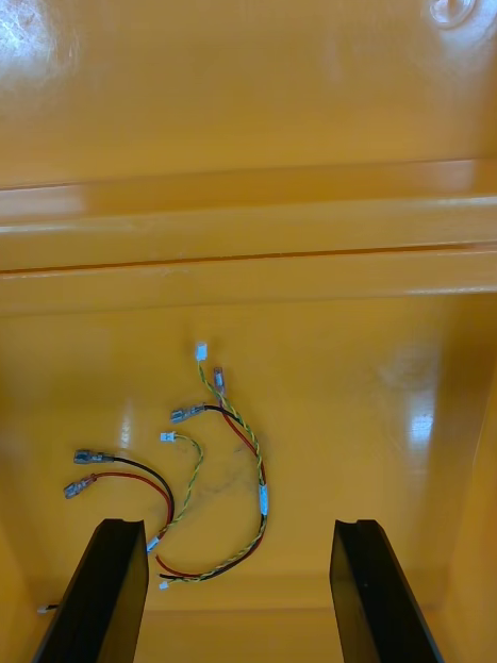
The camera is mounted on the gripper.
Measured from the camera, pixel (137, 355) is twenty-two centimetres away.
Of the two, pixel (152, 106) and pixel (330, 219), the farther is pixel (152, 106).
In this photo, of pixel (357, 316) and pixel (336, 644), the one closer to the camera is pixel (357, 316).
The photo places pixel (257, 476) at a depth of twenty-five centimetres.
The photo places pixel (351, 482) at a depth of twenty-six centimetres.
